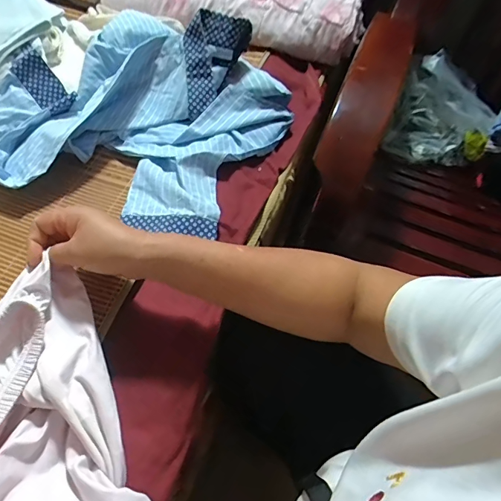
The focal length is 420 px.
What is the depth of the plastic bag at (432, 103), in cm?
79.8
